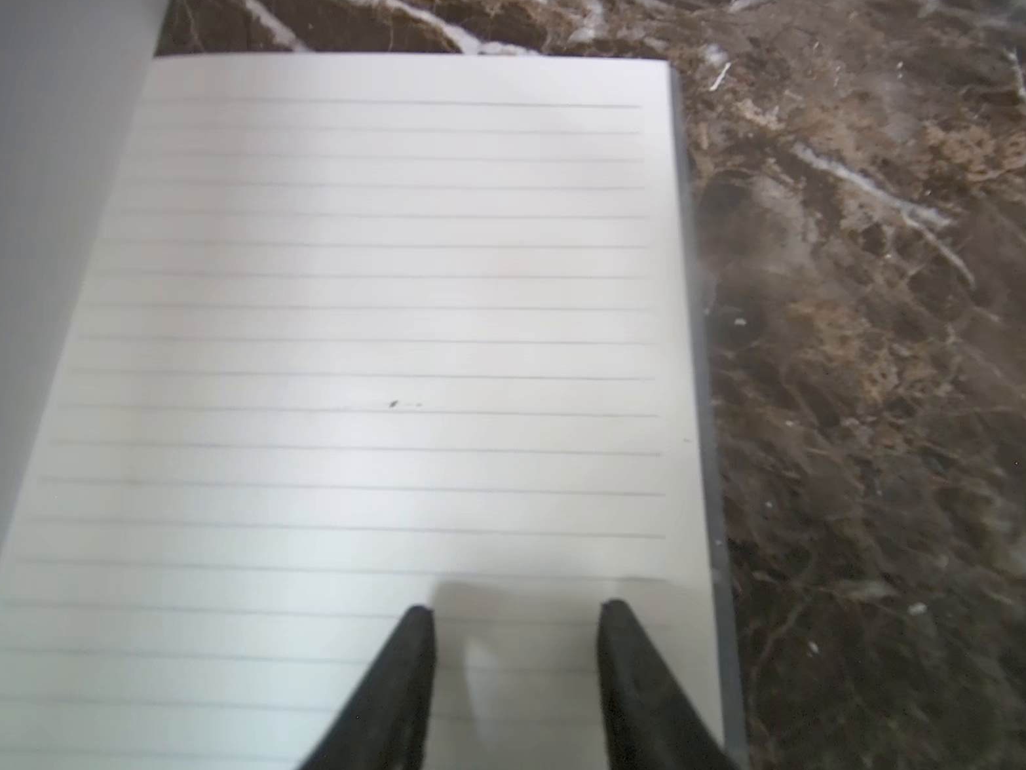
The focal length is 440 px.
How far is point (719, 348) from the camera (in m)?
0.12
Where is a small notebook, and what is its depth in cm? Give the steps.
Pixel: (372, 407)
Endpoints: (44, 413), (699, 413)
Size in the image = 699 - 44 = 655 px
Actual size ≈ 17.6 cm
Distance from the camera = focal length · actual size / size in the image = 440 · 17.6 / 655 = 11.8 cm
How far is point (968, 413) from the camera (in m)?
0.11
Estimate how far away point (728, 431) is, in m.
0.11
